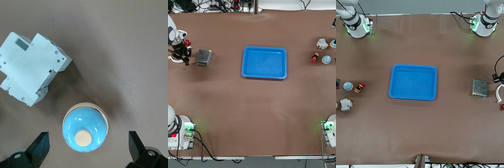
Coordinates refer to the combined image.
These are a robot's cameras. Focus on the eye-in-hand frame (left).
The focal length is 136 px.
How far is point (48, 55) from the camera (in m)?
0.151
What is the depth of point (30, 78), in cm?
15.4
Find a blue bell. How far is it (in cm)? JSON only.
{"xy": [84, 131], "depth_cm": 15.9}
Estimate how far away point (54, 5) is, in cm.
17.5
